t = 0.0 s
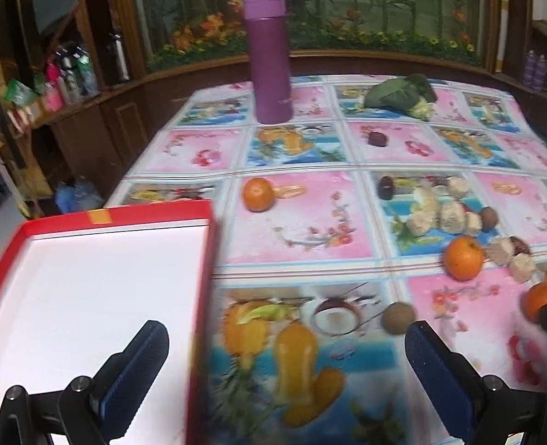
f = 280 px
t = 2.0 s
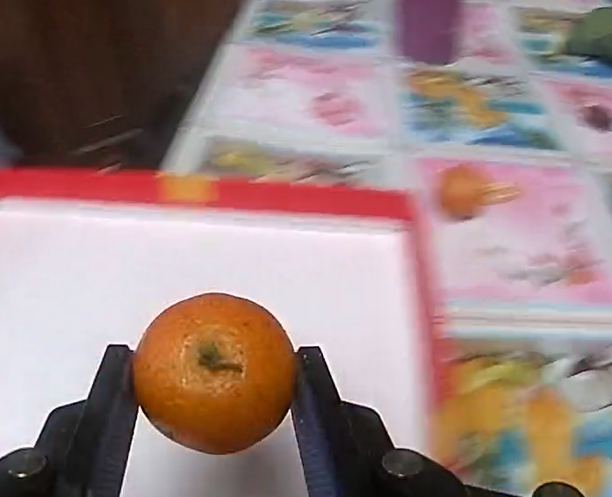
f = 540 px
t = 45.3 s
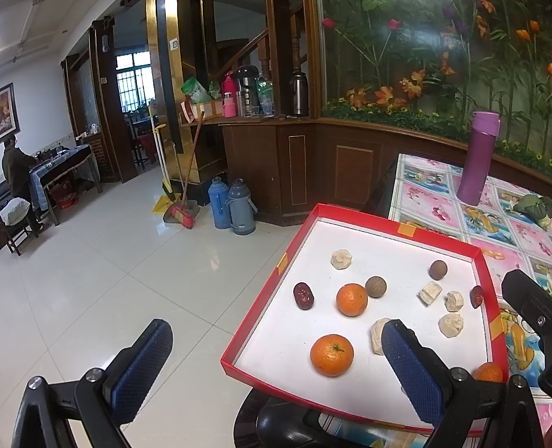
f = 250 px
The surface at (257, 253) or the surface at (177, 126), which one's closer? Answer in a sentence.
That's the surface at (257, 253).
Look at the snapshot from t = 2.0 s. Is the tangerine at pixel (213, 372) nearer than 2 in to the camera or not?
No
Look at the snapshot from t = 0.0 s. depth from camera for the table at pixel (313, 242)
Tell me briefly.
Roughly 9.3 in.
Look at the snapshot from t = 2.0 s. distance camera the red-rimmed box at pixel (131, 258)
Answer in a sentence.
That's 10.9 in.
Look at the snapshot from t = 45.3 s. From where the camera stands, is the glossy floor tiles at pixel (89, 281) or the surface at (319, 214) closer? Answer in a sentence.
That would be the surface at (319, 214).
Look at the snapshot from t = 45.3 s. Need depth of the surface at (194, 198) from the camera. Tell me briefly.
82.9 in.
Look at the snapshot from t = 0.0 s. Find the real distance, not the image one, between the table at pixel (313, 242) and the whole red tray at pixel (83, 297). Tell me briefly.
About 8.2 in apart.
